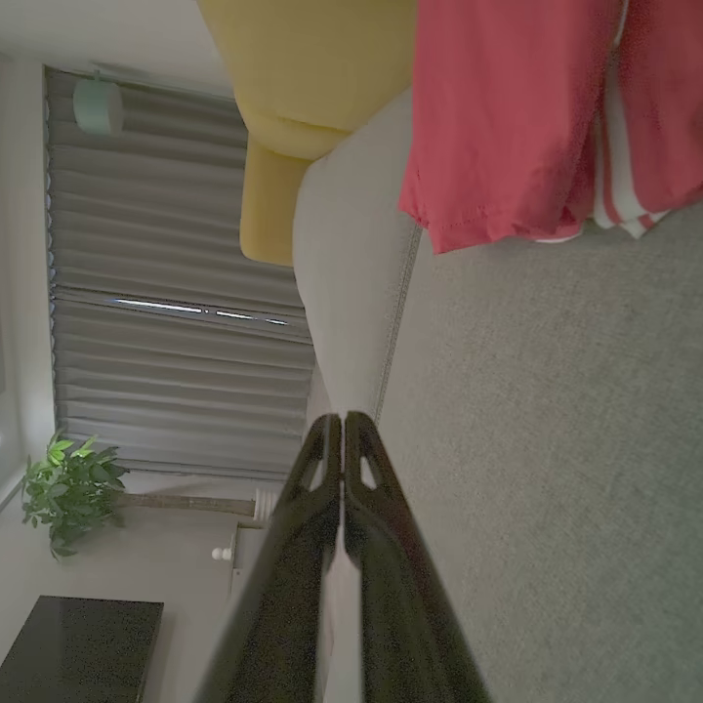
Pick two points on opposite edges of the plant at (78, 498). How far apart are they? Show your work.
True size ≈ 65.4 cm
Edges: (47, 447), (96, 527)
Apparent size = √((96 - 47)² + (527 - 447)²) = 94 px
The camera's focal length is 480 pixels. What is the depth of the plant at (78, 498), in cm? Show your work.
Distance = focal length × true size / apparent size = 480 × 65.4 / 94 = 334.0 cm
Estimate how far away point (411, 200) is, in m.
0.270
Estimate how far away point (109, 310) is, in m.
3.657
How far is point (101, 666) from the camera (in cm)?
243.2
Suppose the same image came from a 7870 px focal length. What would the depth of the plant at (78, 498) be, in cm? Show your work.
Distance = focal length × true size / apparent size = 7870 × 65.4 / 94 = 5475.5 cm
